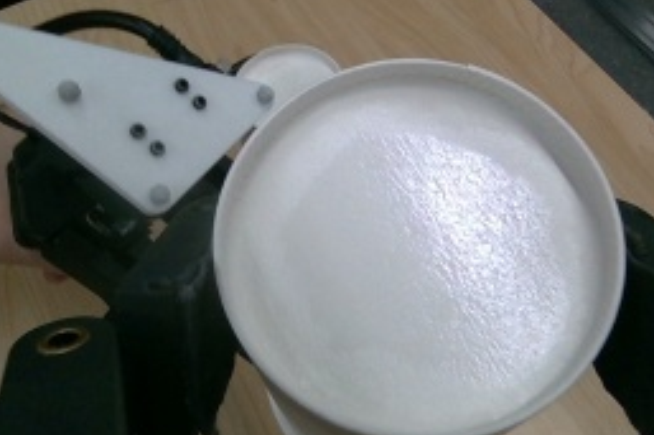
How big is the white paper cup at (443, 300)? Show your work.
Real size: about 5.5 cm
Edges: (287, 104), (532, 413)
Size in the image = sqrt((532 - 287)^2 + (413 - 104)^2) = 394 px
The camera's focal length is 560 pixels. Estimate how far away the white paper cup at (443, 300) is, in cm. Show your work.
Distance from the camera = focal length * real size / size in the image = 560 * 5.5 / 394 = 7.8 cm
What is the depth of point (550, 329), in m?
0.073
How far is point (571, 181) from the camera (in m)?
0.082
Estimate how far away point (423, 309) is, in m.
0.075
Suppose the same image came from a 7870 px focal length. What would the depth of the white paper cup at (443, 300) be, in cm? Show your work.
Distance from the camera = focal length * real size / size in the image = 7870 * 5.5 / 394 = 109.9 cm
